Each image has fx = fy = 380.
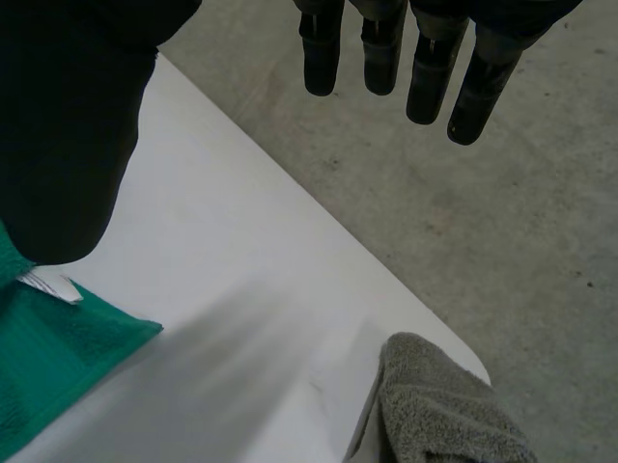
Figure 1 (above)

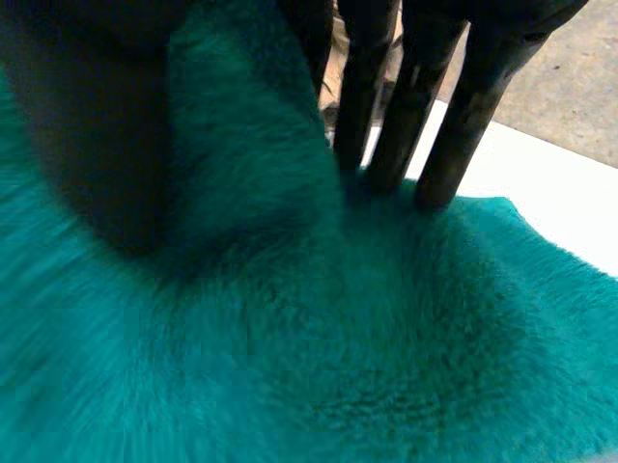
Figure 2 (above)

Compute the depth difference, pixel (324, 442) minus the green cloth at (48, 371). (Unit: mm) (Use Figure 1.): approx. 87mm
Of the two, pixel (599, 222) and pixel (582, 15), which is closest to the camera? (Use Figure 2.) pixel (599, 222)
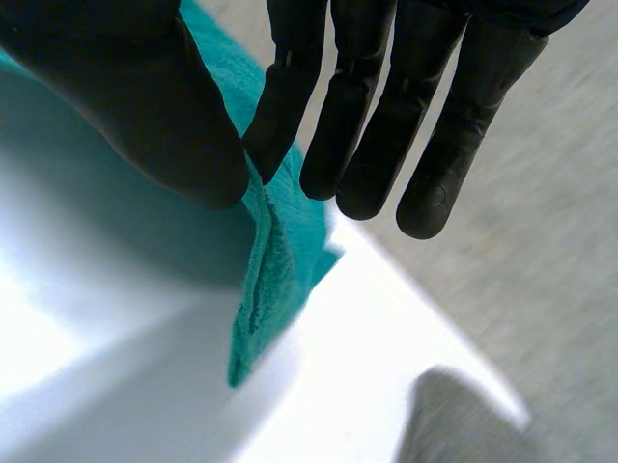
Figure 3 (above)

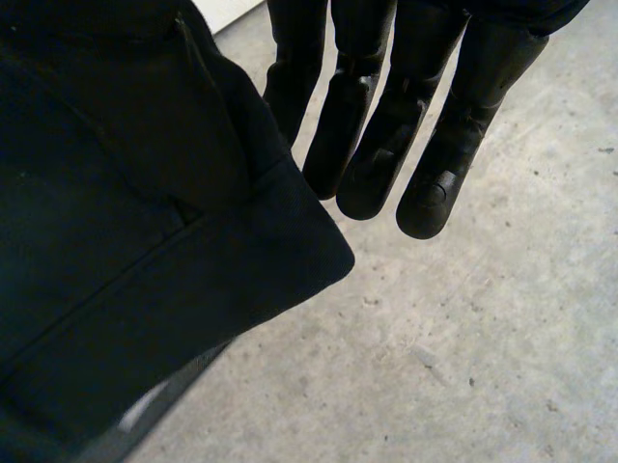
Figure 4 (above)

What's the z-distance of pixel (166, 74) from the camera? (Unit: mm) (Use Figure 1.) approx. 696mm
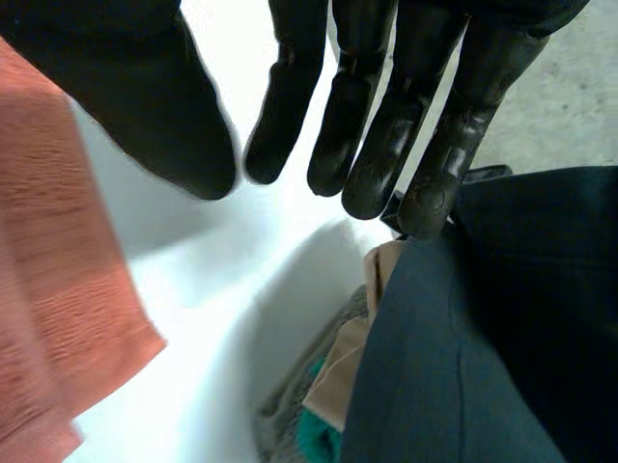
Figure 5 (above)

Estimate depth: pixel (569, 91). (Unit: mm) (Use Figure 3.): approx. 515mm
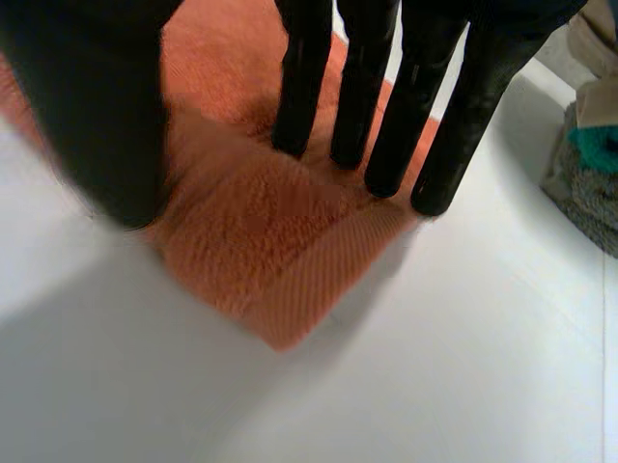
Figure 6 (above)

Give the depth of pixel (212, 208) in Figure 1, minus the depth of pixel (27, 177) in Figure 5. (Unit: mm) 303mm
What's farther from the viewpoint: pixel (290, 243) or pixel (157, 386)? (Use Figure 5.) pixel (290, 243)
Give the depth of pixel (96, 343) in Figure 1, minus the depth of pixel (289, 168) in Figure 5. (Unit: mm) -97mm
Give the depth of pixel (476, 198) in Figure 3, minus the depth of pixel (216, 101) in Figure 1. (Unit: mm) -174mm
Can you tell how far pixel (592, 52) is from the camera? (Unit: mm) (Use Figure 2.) approx. 509mm
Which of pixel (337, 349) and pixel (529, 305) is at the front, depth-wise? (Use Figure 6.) pixel (337, 349)
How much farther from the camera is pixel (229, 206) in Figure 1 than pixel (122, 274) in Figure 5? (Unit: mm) 307mm
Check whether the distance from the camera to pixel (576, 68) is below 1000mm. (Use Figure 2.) yes
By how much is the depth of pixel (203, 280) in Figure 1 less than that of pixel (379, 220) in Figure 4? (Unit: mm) 356mm
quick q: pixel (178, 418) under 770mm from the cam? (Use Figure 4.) yes
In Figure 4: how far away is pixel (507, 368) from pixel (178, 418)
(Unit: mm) approx. 519mm
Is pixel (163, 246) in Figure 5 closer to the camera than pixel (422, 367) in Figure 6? no
